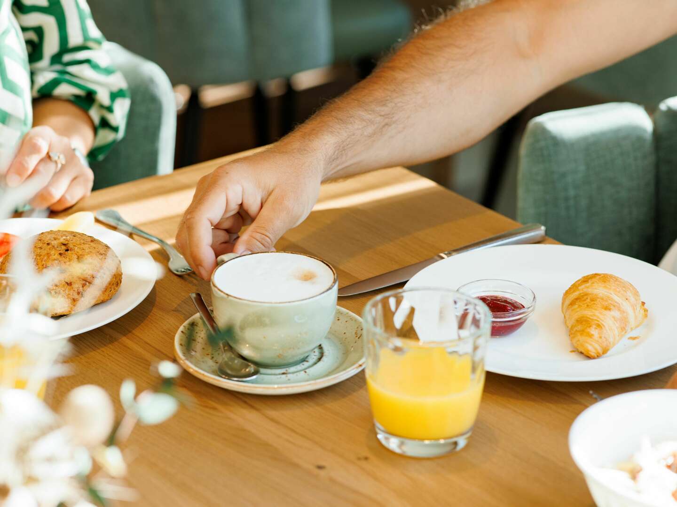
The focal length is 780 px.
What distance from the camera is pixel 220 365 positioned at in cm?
70

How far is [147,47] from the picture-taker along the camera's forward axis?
3.00m

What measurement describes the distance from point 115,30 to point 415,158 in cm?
215

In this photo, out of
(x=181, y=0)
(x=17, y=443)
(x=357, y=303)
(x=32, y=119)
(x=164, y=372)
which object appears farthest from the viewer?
(x=181, y=0)

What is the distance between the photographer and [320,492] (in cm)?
58

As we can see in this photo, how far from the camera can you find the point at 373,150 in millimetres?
1133

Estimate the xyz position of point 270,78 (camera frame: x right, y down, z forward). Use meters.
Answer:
(-0.28, -0.72, 3.19)

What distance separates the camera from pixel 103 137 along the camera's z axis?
1.45 m

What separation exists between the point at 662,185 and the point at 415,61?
2.26 ft

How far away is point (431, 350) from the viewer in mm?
567

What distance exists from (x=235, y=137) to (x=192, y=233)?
3.09 m

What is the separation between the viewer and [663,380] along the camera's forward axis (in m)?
0.70

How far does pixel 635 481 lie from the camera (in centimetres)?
50

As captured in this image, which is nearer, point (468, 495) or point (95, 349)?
point (468, 495)

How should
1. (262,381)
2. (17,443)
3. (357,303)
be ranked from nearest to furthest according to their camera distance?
1. (17,443)
2. (262,381)
3. (357,303)

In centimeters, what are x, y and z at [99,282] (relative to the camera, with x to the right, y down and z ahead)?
(-24, 3, 79)

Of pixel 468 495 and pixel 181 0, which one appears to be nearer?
pixel 468 495

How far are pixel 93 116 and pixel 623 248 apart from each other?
107 centimetres

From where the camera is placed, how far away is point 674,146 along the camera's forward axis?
61.5 inches

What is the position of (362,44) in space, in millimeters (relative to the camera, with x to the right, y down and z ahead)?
(114, -981, 3646)

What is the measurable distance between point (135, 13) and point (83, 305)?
2.40 meters

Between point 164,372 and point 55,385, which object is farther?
point 55,385

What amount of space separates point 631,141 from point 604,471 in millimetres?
1155
